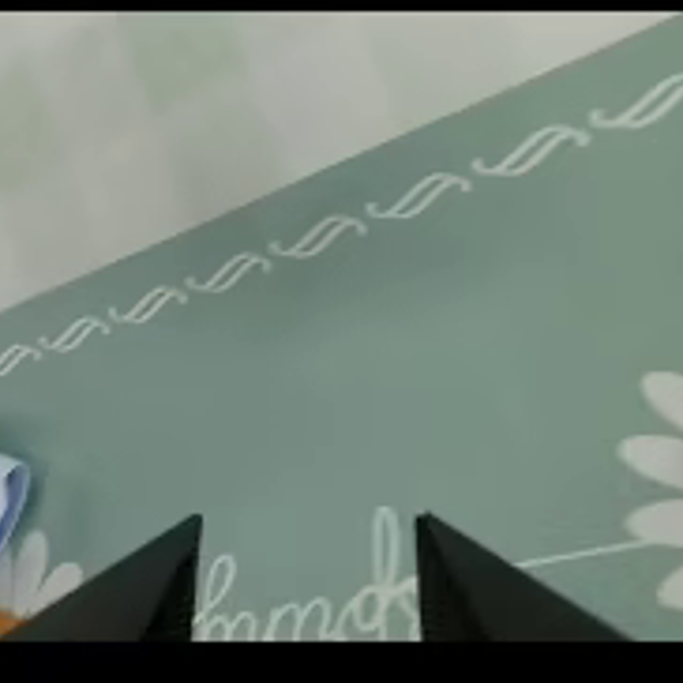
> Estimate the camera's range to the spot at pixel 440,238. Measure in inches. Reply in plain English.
Around 10.7 inches.
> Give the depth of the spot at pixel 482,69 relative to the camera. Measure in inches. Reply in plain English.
10.5 inches, roughly.
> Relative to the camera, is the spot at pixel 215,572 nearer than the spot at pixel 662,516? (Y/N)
N
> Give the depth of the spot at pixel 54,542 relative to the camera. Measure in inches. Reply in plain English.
That's 13.6 inches.
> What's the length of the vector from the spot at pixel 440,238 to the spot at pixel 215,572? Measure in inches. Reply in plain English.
Around 5.8 inches, point to point.
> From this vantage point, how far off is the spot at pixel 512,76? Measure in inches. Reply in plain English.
Estimated at 10.4 inches.
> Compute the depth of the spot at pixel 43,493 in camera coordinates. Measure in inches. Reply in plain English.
Somewhere near 13.6 inches.
